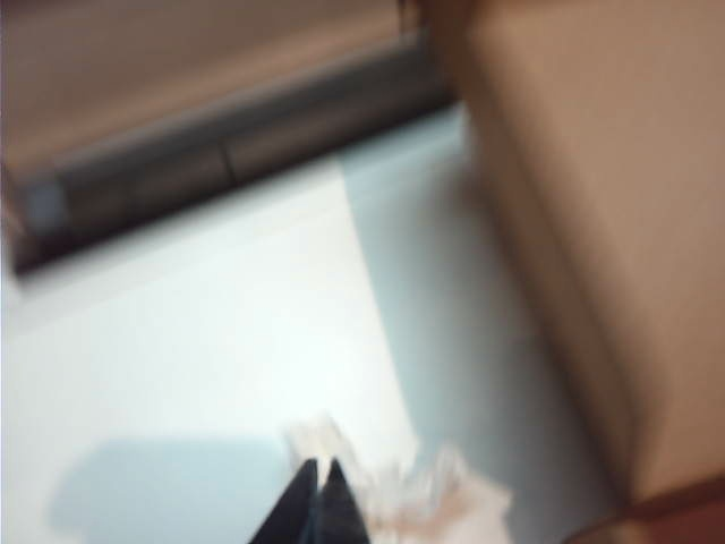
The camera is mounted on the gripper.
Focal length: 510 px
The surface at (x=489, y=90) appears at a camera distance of seventeen centimetres.
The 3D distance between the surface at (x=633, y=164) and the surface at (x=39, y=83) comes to twenty-seven centimetres.
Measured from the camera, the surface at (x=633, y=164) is seventeen centimetres away.
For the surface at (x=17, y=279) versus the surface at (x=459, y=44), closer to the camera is the surface at (x=459, y=44).
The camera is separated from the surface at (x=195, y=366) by twenty-one centimetres.
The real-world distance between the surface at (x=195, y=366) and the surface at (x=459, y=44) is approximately sixteen centimetres.
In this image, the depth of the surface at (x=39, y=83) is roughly twenty-five centimetres.
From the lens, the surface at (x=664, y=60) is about nineteen centimetres away.
